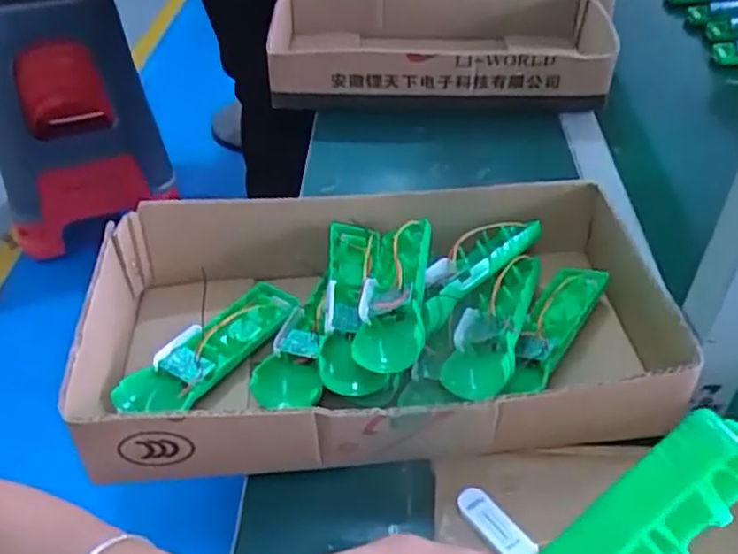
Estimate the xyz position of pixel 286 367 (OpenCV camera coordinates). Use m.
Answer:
(-0.063, 0.070, 0.534)

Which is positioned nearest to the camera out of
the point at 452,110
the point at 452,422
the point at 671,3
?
the point at 452,422

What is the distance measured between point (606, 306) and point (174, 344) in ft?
1.162

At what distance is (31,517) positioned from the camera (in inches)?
13.23

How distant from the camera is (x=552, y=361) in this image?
1.672ft

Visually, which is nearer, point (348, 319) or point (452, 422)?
point (452, 422)

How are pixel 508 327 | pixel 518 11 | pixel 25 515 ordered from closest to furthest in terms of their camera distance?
pixel 25 515 < pixel 508 327 < pixel 518 11

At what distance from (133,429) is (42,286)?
5.100ft

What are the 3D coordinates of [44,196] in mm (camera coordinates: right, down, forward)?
(-803, -198, 1725)

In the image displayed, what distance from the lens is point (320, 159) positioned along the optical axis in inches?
31.92

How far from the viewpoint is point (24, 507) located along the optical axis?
33.9 centimetres

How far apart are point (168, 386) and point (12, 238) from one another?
4.890 ft

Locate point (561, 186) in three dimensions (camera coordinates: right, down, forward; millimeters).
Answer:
(166, -78, 602)

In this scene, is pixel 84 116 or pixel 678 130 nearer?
pixel 678 130

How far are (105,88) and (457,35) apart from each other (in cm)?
87.9

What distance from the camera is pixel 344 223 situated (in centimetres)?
58.9

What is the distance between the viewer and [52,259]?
179.8cm

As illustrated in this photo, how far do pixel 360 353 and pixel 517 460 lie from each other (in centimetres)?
13.2

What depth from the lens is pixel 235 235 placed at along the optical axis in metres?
0.609

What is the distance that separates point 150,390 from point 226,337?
7.5cm

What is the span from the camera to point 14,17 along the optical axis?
1.471m

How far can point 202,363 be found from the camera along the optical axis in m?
0.514

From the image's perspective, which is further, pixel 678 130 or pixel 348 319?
pixel 678 130
